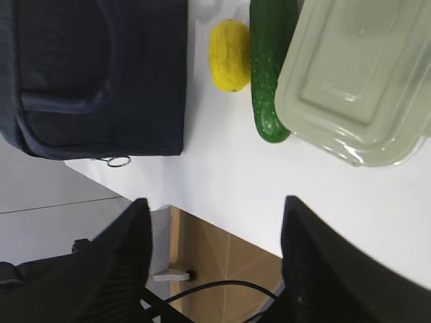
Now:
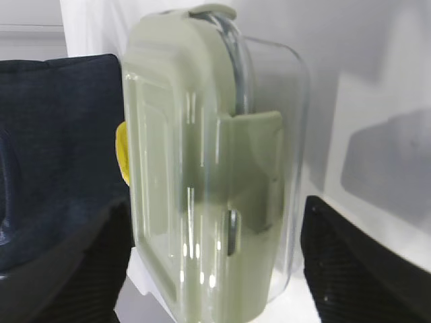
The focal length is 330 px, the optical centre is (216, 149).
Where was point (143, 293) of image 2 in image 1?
[155, 209]
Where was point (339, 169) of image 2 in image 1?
out of view
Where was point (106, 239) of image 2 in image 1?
on the gripper
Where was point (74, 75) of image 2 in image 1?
out of view
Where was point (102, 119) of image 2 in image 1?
[171, 24]
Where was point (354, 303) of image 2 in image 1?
on the gripper
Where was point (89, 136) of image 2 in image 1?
[159, 36]
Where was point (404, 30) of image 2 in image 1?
out of view
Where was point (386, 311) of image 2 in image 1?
on the gripper
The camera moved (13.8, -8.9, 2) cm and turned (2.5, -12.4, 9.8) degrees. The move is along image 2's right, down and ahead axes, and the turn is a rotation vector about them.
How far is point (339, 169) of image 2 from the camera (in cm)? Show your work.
In image 1: out of view, so can't triangulate
Depth ≈ 13.5 cm
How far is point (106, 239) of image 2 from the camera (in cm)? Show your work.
In image 1: it moves with the camera, so can't triangulate
Depth ≈ 9.6 cm
